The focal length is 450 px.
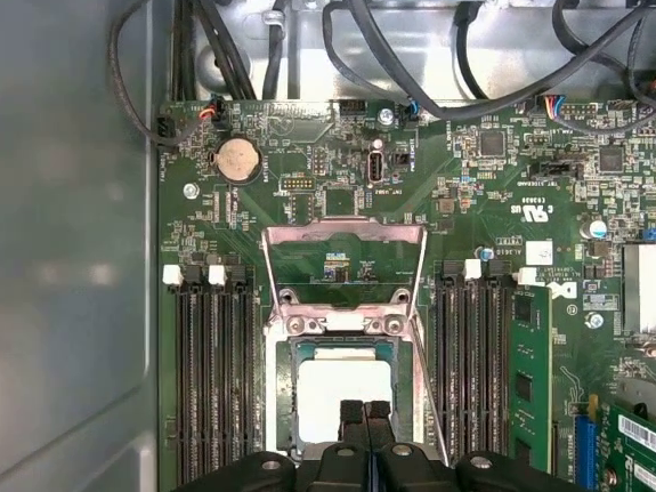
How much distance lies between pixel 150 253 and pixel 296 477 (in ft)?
0.463

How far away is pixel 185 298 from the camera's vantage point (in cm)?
21.4

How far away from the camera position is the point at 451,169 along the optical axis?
218 mm

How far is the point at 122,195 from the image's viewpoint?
19.2cm

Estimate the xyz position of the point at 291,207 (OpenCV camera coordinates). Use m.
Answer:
(-0.017, -0.019, 0.220)

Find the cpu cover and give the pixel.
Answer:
[342, 232]

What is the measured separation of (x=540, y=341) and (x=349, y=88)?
151 millimetres

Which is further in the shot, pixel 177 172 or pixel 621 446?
pixel 177 172

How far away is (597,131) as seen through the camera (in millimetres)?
201

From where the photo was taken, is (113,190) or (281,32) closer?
(113,190)

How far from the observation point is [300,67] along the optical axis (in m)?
0.235

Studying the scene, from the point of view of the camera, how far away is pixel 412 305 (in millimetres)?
206

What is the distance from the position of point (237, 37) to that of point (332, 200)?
104 mm

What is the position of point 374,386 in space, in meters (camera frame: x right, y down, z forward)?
(0.022, 0.064, 0.207)

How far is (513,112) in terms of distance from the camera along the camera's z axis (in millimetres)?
217

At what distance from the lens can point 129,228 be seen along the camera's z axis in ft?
0.653

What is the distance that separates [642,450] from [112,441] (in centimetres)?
20.9

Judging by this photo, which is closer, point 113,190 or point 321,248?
point 113,190
